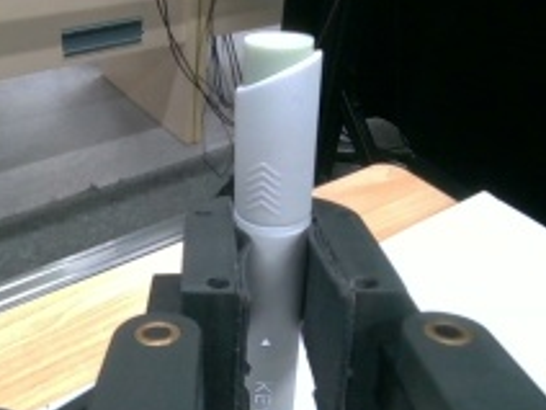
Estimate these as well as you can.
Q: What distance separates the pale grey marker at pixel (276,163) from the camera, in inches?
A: I'd estimate 3.6 in.
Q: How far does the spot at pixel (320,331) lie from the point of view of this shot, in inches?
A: Roughly 3.6 in from the viewpoint.
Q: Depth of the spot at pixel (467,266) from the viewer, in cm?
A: Roughly 43.3 cm from the viewpoint.
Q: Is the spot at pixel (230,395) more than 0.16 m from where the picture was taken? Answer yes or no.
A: No
